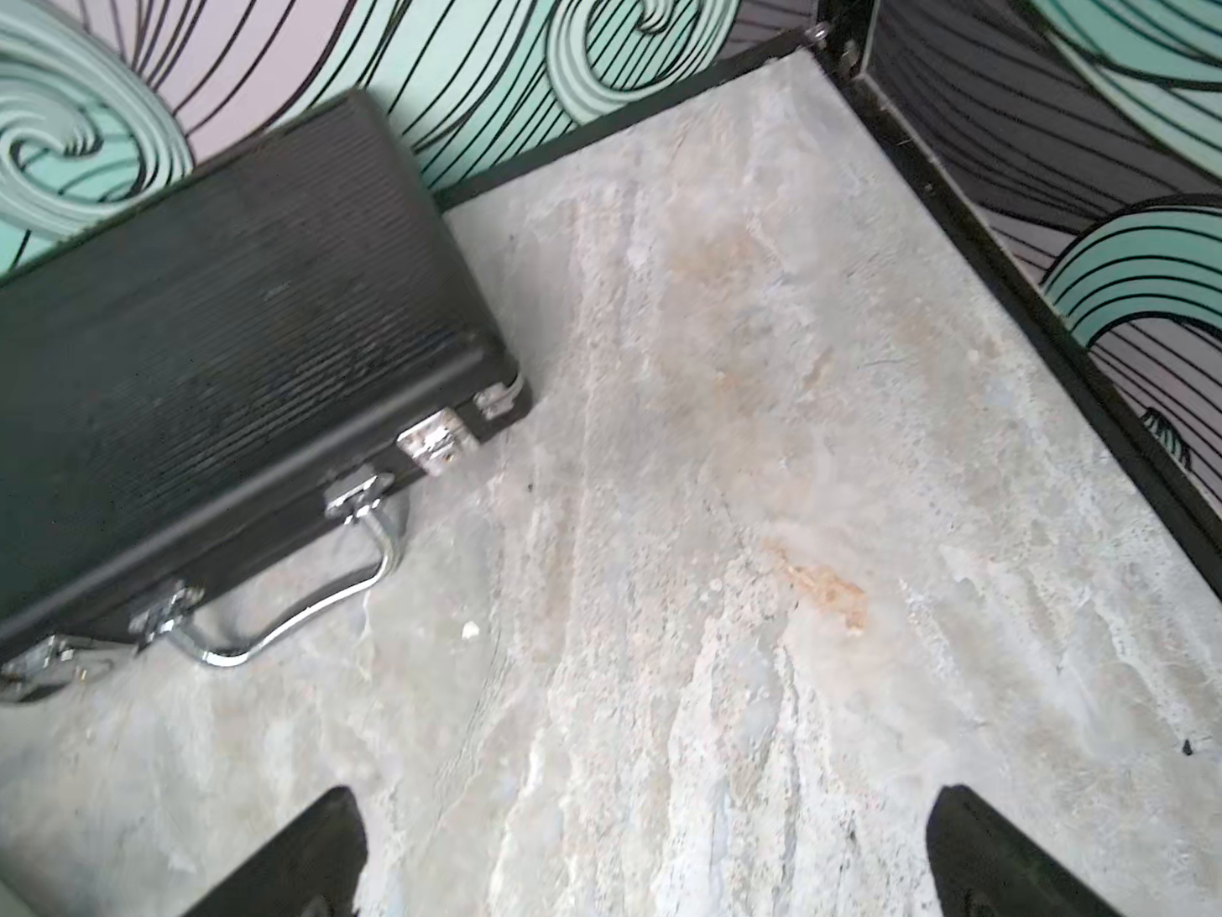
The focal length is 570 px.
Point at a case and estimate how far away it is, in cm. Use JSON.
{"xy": [169, 395], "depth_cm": 27.3}
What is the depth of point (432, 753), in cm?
26.7
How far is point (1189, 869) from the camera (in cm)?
22.3
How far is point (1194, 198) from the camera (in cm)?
25.4
